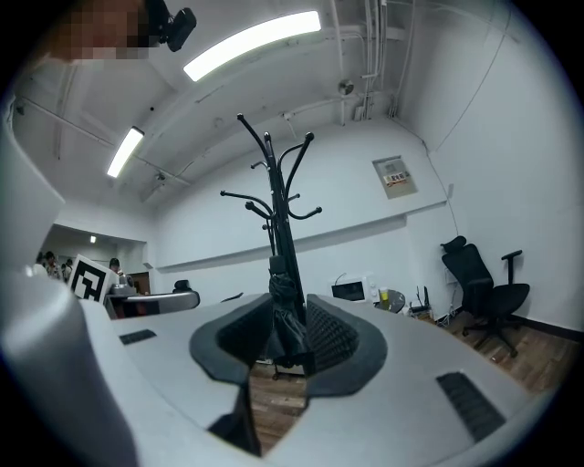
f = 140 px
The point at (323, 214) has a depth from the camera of 1.58 m.
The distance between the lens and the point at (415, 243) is 1.29 m.
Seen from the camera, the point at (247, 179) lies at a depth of 1.99 m.
